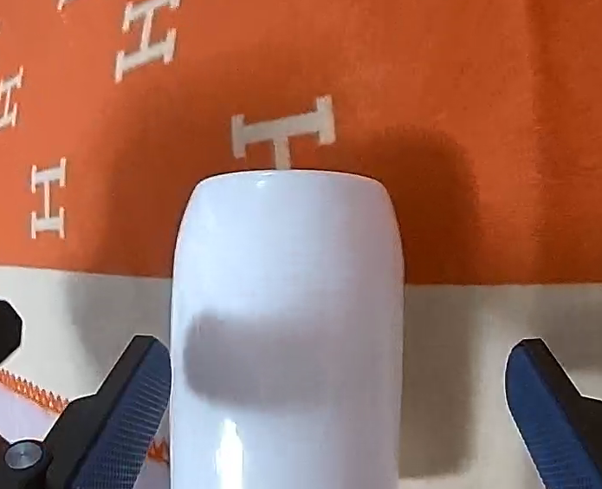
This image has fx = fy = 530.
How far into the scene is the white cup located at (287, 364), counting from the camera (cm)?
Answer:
11.8
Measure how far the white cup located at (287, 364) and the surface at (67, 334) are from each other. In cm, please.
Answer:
19.8
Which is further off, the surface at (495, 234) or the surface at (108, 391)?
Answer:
surface at (495, 234)
